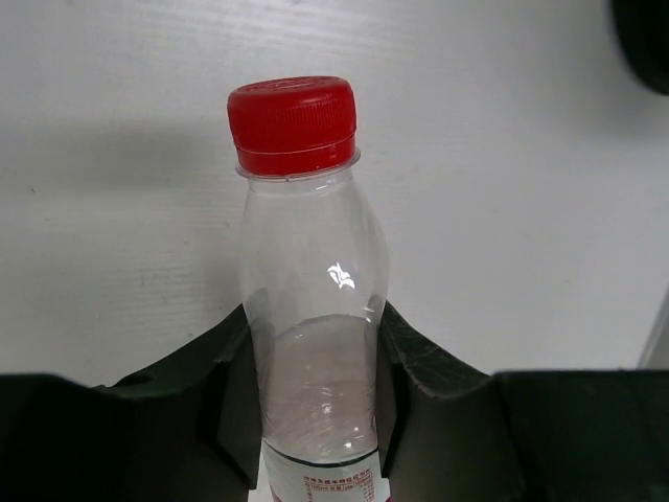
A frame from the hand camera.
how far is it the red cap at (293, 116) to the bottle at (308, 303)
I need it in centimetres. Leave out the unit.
5.1

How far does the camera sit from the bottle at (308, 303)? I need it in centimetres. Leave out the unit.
11.5

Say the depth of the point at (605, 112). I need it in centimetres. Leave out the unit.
29.5

